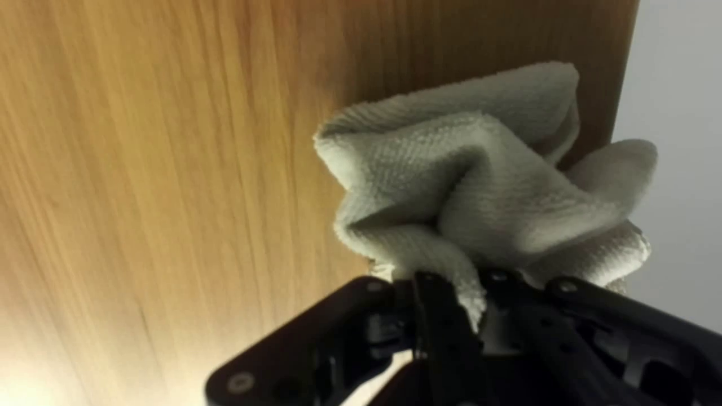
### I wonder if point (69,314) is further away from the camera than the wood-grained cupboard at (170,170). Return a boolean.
True

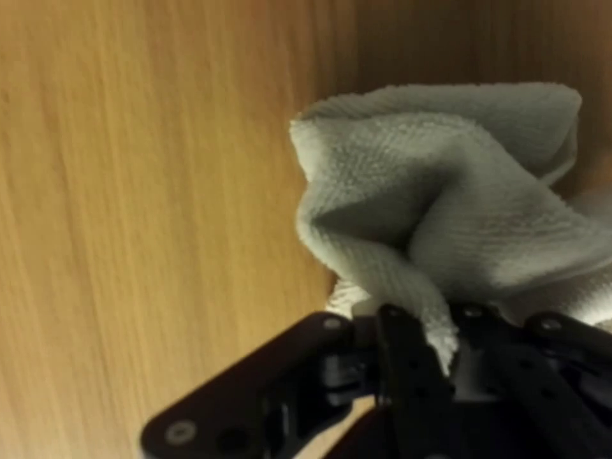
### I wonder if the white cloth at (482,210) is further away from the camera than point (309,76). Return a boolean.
False

